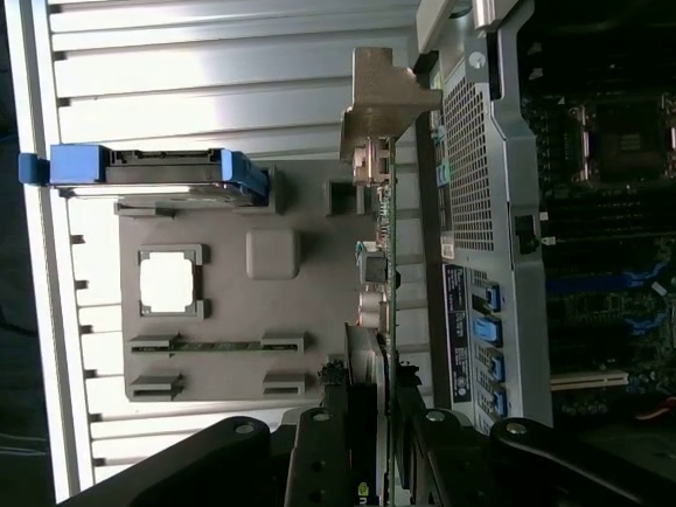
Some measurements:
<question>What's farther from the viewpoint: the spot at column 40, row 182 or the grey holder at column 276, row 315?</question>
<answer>grey holder at column 276, row 315</answer>
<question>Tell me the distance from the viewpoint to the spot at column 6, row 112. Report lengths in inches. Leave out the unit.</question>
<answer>48.2</answer>
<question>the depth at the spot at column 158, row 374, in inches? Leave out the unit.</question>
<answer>15.8</answer>
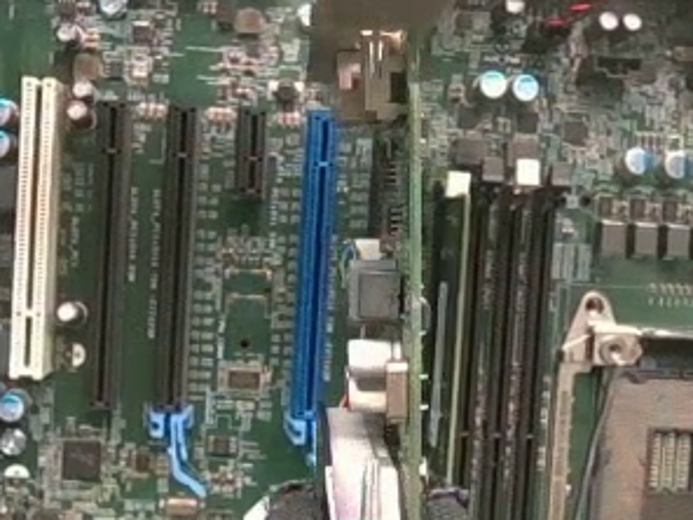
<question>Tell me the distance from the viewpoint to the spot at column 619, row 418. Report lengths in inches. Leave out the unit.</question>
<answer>11.4</answer>
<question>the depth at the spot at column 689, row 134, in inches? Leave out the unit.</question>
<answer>11.4</answer>
